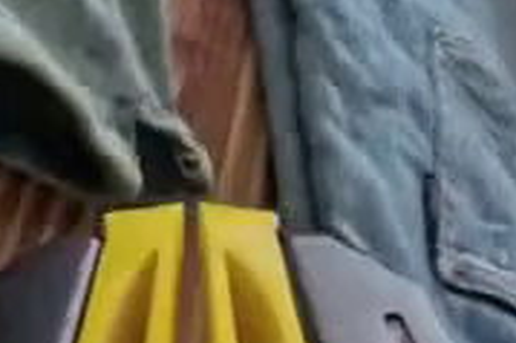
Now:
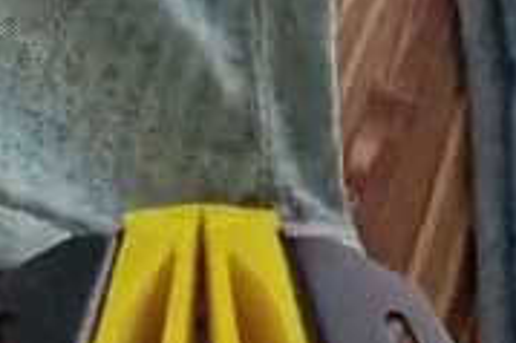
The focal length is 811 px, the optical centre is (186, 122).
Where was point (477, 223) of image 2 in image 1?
[273, 138]
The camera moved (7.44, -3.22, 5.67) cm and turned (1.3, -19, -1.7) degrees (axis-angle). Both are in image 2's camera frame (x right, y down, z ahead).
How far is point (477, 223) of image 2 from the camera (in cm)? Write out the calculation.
Same point in image 1: (273, 138)
Lens distortion: too large to triangulate
Depth ≈ 46.1 cm
